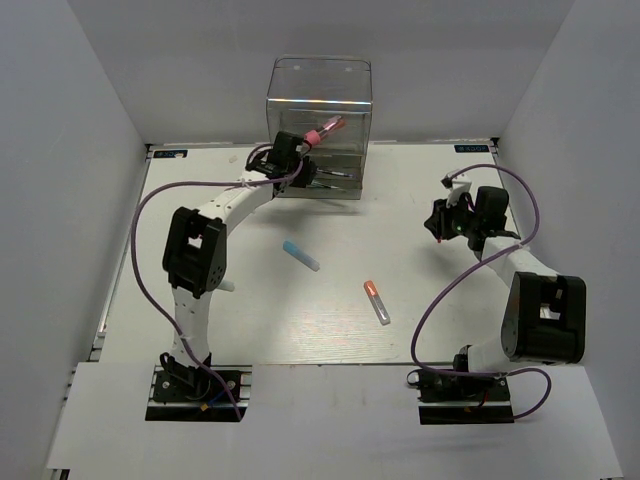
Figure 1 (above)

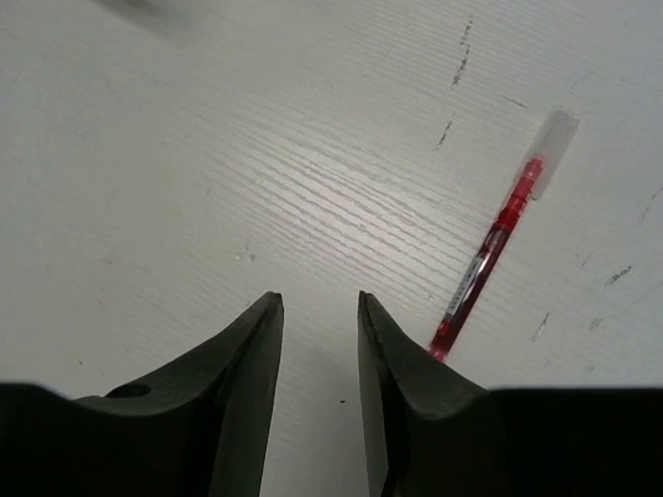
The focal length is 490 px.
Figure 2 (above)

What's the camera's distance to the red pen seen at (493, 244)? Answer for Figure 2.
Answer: 8.9 inches
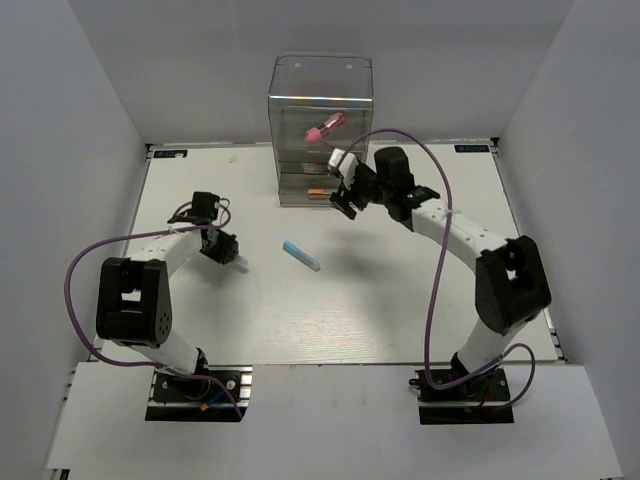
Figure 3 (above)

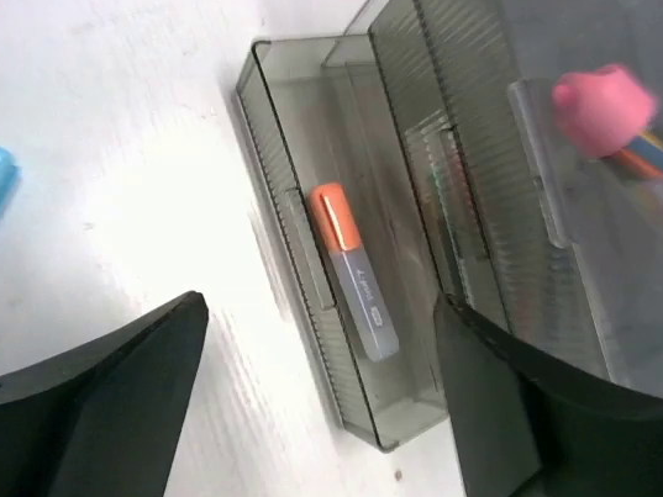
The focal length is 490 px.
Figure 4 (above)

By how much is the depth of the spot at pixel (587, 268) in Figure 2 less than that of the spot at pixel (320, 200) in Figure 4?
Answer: 3.2 inches
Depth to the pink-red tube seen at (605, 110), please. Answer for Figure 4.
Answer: 9.3 inches
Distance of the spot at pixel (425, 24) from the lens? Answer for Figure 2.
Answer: 9.8 inches
